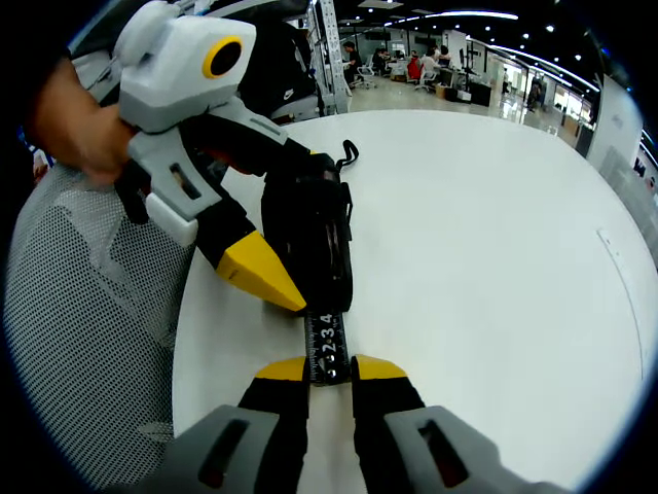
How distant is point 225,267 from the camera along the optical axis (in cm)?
8.7

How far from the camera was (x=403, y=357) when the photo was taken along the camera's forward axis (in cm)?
12.1

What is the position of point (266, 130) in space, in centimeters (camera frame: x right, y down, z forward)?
(-5.2, -9.8, 14.4)

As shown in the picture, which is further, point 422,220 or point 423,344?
point 422,220

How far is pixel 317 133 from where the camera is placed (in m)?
0.350

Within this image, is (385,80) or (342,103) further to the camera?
(385,80)

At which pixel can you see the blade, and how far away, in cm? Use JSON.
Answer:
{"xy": [327, 347], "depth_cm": 10.8}

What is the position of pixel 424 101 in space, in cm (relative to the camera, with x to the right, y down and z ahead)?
(152.1, -258.3, 274.9)

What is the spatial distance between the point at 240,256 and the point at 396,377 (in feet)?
0.283

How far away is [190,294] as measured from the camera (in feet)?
0.559

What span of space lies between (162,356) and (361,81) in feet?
16.486

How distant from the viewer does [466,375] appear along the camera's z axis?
0.346 feet

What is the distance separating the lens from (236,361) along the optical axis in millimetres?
131

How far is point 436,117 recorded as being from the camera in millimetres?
372

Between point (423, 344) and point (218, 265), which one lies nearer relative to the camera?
point (218, 265)

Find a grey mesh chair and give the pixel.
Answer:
[92, 341]

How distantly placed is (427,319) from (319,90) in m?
0.996

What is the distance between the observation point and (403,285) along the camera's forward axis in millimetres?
153

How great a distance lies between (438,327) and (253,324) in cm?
13.1
